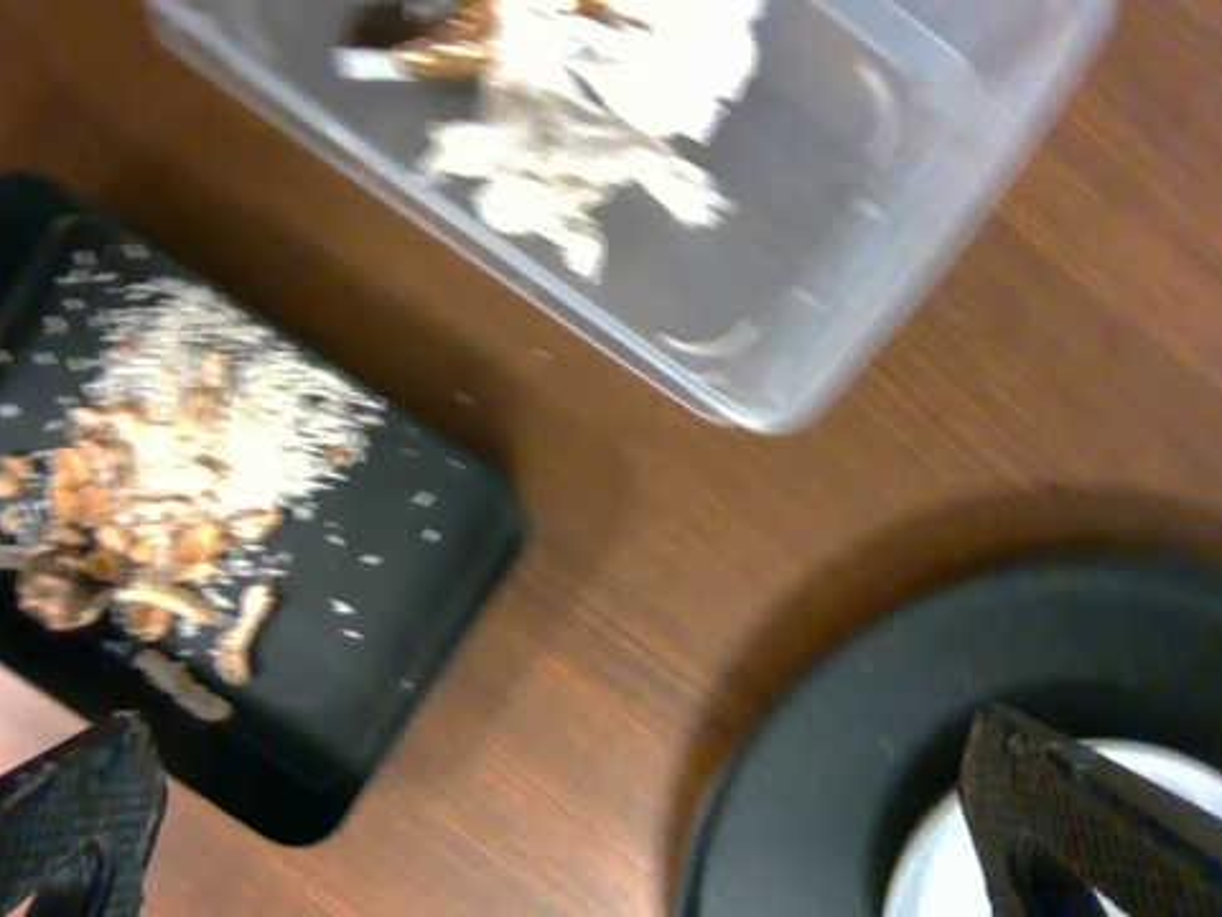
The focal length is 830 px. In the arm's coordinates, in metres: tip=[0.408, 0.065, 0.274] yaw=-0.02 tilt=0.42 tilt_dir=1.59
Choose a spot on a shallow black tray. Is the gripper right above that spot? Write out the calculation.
Shallow black tray: pixel (281, 762)
Where the gripper would land: (582, 511)
Offset right in the picture ≈ -0.139 m
Offset up in the picture ≈ -0.119 m
Picture right, in the arm's axes = (cos(yaw), sin(yaw)) = (cos(-0.02), sin(-0.02)) = (1.000, -0.020)
Picture up, in the arm's axes = (-sin(yaw), cos(yaw)) = (0.020, 1.000)
Move = offset right × picture right + offset up × picture up = -0.139 × (1.000, -0.020) + (-0.119) × (0.020, 1.000) = (-0.141, -0.116) m
Goal = tip + move = (0.408, 0.065) + (-0.141, -0.116) = (0.267, -0.051) m
Length of the move = √((-0.141)² + (-0.116)²) = 0.183 m
Lined up (within 0.02 m)? 0.183 ≥ 0.02, so no
